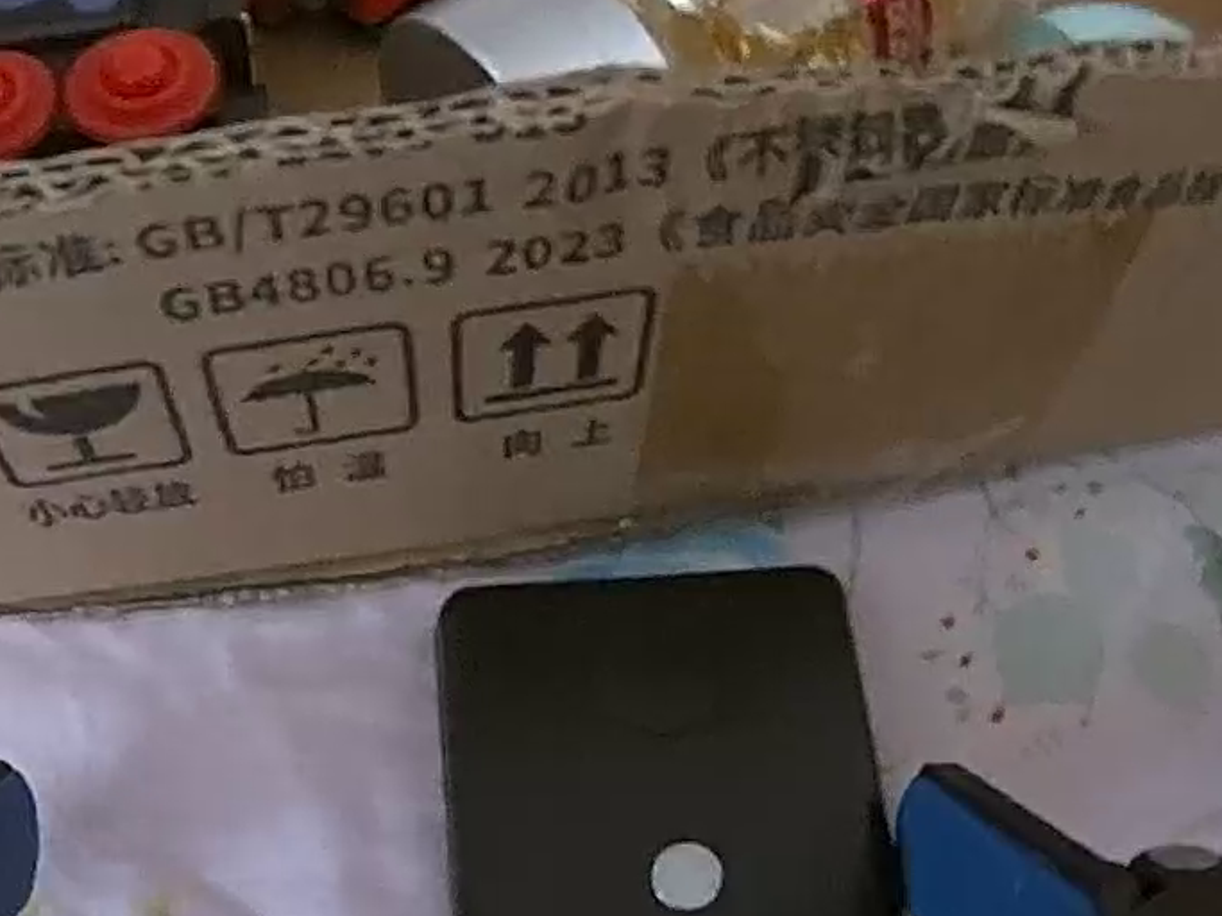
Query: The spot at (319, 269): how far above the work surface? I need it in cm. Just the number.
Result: 6.2
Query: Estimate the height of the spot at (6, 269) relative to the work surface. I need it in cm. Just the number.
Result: 6.9
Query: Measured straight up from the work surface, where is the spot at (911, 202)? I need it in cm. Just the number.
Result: 6.2
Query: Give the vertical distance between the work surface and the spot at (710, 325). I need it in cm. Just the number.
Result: 4.6
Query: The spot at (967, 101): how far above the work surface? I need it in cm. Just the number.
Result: 7.5
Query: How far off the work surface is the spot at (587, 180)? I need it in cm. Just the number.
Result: 7.0
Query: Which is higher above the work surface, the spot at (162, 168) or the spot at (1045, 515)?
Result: spot at (162, 168)
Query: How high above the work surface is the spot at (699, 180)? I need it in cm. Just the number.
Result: 6.7
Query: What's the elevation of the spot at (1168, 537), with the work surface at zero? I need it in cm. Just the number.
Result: 0.0
